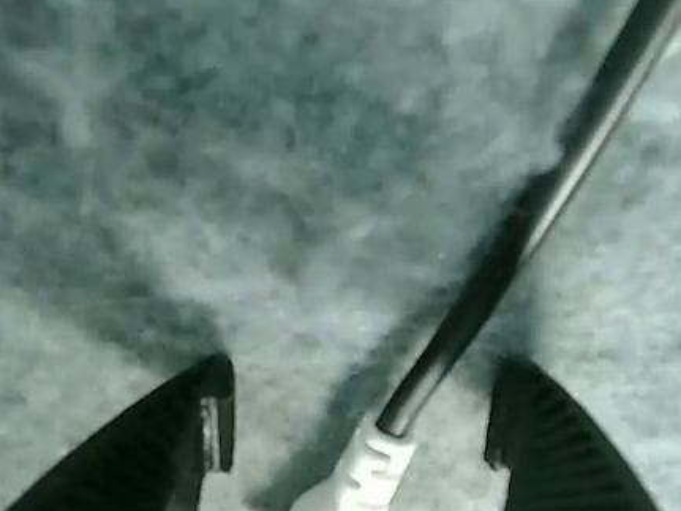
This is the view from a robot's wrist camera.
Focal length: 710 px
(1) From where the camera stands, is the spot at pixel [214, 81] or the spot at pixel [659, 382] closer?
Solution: spot at pixel [214, 81]
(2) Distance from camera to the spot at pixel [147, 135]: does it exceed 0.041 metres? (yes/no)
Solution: yes
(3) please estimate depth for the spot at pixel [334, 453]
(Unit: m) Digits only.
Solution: 0.127
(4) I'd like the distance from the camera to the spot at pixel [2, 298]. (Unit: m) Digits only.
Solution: 0.107
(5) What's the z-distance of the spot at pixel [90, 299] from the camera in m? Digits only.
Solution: 0.108
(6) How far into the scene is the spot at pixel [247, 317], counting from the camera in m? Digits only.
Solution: 0.110
